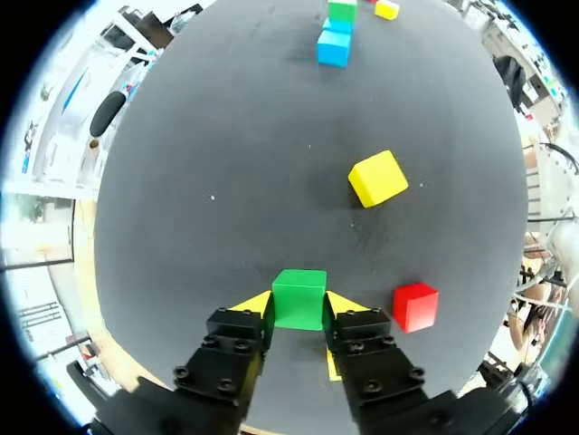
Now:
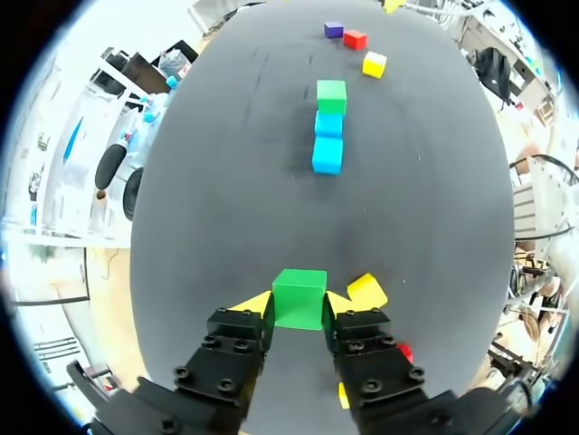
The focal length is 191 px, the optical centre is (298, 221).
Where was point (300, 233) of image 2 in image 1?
[294, 112]
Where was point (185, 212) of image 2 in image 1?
[170, 105]
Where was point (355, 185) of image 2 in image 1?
[361, 79]
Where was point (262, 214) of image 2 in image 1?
[253, 95]
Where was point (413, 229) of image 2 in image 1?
[428, 134]
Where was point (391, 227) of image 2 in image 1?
[402, 124]
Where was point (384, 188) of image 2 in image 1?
[392, 88]
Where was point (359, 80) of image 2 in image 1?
[371, 19]
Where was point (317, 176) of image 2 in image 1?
[321, 67]
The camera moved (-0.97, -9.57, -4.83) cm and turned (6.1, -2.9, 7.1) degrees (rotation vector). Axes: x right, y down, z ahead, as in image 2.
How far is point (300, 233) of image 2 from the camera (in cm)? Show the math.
In image 1: (294, 112)
Lens distortion: too large to triangulate
Estimated depth ~ 21.2 cm
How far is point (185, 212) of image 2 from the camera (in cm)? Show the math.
In image 1: (170, 105)
Lens distortion: too large to triangulate
Estimated depth ~ 23.9 cm
